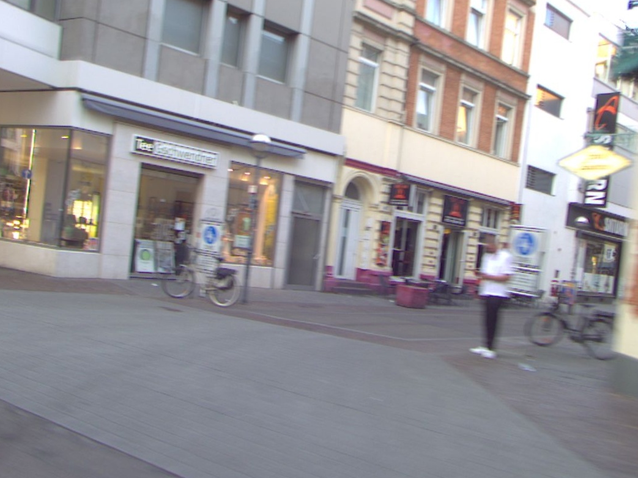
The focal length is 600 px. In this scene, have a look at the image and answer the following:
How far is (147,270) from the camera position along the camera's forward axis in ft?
50.8

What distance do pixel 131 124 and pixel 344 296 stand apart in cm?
800

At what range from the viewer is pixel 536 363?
31.1 feet

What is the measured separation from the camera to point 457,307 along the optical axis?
2052 centimetres

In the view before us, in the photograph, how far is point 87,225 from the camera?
22.9 m

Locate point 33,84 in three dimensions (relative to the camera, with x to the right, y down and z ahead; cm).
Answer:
(-643, -334, 1382)

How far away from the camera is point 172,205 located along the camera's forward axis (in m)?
21.1

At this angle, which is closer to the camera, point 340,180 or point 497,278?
point 497,278

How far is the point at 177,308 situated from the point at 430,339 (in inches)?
191

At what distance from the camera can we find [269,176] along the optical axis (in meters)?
18.1

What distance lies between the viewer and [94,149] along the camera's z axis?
14831 millimetres

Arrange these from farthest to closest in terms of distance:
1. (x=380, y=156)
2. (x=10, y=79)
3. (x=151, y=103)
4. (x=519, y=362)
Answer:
1. (x=380, y=156)
2. (x=151, y=103)
3. (x=10, y=79)
4. (x=519, y=362)

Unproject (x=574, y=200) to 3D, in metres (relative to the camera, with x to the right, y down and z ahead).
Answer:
(12.16, -1.74, 28.56)

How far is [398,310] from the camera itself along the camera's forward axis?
1686 centimetres

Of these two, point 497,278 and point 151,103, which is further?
point 151,103

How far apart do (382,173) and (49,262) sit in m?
10.8

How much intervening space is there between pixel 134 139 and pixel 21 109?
273 cm

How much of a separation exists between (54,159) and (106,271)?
19.4ft

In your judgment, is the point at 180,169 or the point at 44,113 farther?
the point at 180,169

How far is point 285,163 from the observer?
57.9 feet

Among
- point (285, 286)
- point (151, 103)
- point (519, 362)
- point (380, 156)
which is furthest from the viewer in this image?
point (380, 156)

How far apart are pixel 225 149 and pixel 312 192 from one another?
3.51 m

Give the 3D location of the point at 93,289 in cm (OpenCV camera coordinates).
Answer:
(-480, 104, 1296)
